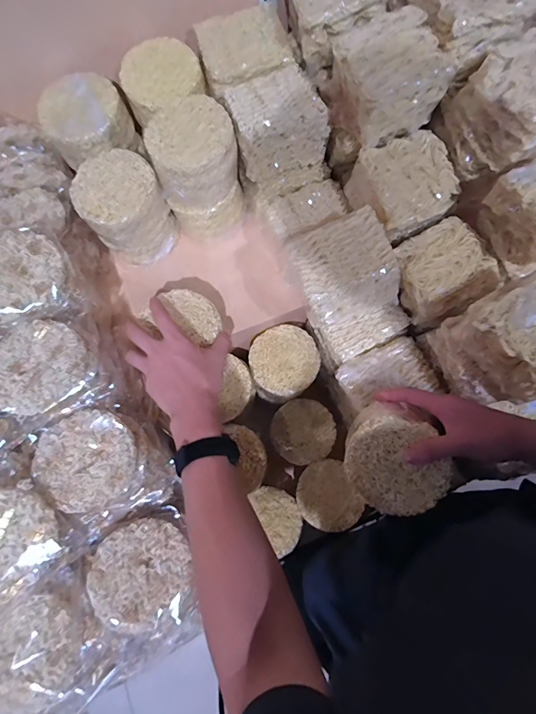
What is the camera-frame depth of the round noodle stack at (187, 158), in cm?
58.8
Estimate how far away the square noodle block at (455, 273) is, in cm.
55.3
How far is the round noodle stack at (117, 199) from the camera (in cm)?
60.3
